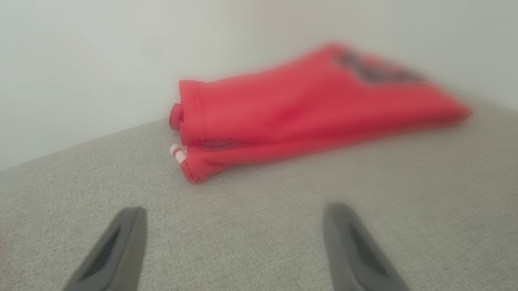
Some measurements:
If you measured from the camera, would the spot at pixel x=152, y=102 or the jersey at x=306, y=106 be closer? the jersey at x=306, y=106
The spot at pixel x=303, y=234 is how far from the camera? ~24.9 cm
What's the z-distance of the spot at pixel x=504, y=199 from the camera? ~25.1 cm
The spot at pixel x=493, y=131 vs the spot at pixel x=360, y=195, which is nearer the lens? the spot at pixel x=360, y=195
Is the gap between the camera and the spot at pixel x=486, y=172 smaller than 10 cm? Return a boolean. false
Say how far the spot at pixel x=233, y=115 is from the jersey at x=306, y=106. ~5.6 cm
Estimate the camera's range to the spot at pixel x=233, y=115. ~33.0 cm
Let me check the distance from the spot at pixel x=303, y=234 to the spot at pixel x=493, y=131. ~17.2 cm
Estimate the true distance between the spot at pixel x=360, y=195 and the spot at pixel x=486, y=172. ~8.2 cm
